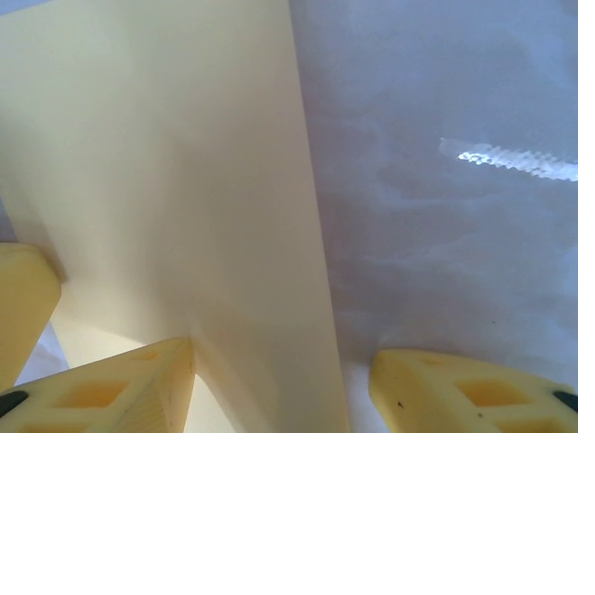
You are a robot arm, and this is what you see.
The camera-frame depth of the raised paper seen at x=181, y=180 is 76 millimetres.
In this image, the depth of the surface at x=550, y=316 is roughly 70 millimetres.
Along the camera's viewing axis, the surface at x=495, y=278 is 69 millimetres out.
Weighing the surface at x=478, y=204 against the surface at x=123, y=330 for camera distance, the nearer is the surface at x=478, y=204.
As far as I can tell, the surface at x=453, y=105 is 61 millimetres from the camera.
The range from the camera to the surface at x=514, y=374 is 68 millimetres.
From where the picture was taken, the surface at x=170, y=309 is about 89 millimetres away.
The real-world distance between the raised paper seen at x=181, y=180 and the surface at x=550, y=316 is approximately 80 millimetres.
